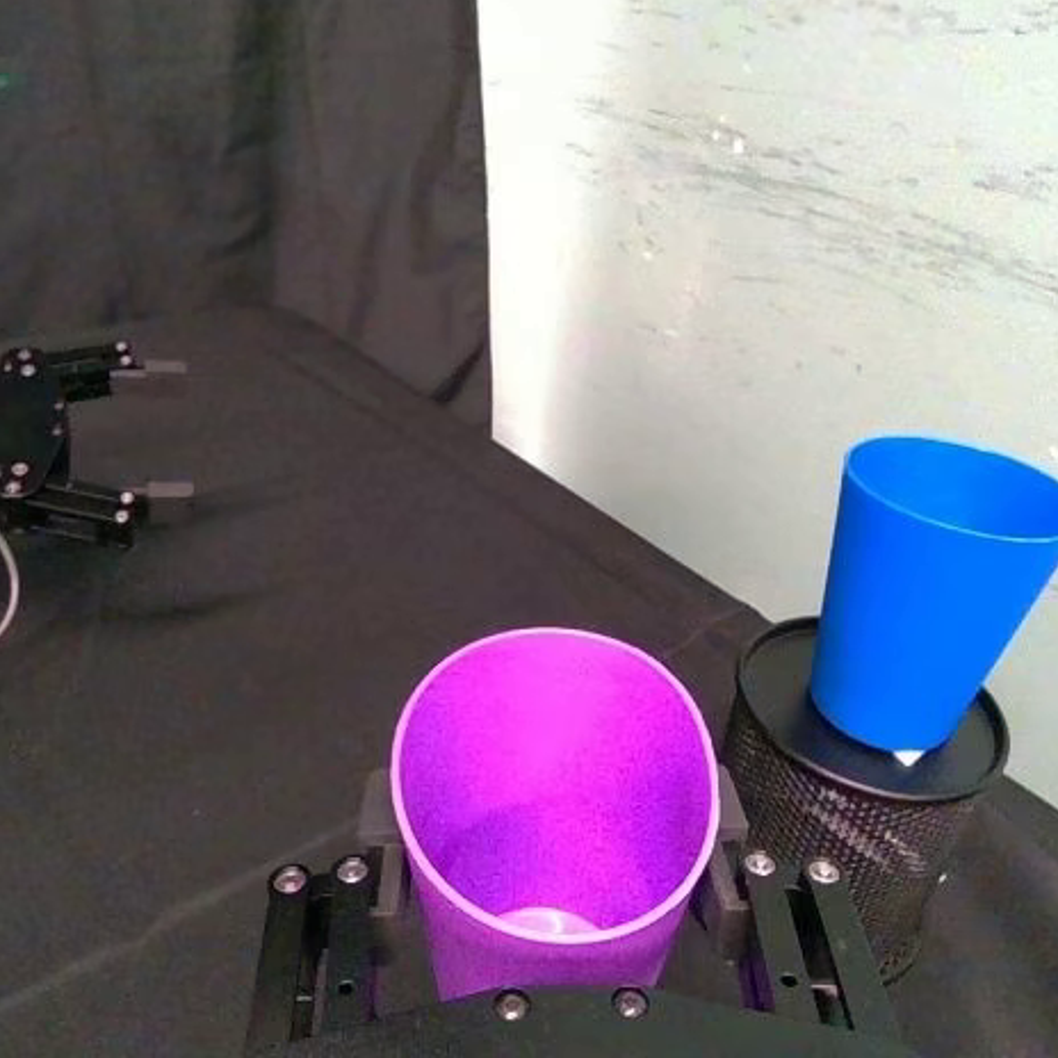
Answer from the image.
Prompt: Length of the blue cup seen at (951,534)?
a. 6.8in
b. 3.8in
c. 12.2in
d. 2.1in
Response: b

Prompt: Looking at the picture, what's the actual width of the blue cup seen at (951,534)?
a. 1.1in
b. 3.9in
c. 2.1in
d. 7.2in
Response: c

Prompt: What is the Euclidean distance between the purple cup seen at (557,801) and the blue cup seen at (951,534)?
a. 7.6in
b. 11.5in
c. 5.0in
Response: c

